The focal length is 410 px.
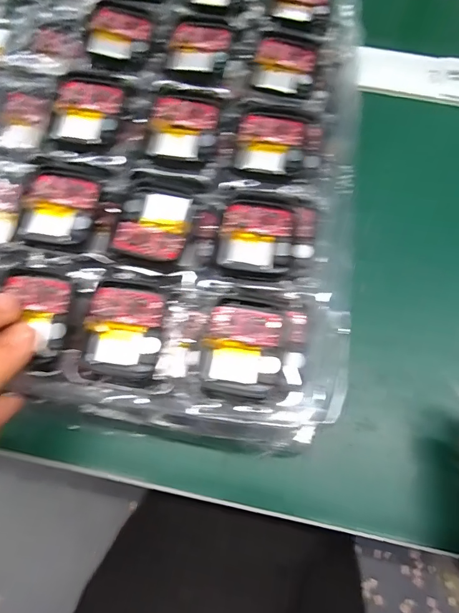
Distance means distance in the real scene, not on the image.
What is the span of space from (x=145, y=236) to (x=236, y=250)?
0.143ft

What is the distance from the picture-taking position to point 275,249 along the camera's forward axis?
0.642ft

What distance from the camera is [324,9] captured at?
0.821 ft

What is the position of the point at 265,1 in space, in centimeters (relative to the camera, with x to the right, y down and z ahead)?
(2.2, -18.6, 25.1)

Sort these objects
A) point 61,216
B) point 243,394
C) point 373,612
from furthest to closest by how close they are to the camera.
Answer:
point 373,612 → point 61,216 → point 243,394

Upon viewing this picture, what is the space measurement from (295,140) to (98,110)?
0.106 metres

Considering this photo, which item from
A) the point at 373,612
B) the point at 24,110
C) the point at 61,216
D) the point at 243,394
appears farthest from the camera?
the point at 373,612

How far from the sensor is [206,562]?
330 millimetres

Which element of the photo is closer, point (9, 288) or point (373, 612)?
point (9, 288)

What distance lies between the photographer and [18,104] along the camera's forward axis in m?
0.228

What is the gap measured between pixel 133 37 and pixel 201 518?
34.9 centimetres

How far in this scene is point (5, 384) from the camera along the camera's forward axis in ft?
0.578

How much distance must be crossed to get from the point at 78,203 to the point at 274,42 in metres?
0.146

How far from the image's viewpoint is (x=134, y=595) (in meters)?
0.318

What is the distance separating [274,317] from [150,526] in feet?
0.816

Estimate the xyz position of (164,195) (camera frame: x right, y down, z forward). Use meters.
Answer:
(-0.032, -0.055, 0.206)

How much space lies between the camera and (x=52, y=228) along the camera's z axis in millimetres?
203

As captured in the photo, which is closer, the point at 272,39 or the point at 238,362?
the point at 238,362

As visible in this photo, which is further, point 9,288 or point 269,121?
point 269,121

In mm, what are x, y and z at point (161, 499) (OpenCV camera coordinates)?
(-57, 161, 346)

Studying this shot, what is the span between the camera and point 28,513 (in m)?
0.910

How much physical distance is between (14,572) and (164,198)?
3.248 feet

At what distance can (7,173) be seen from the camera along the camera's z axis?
215 millimetres
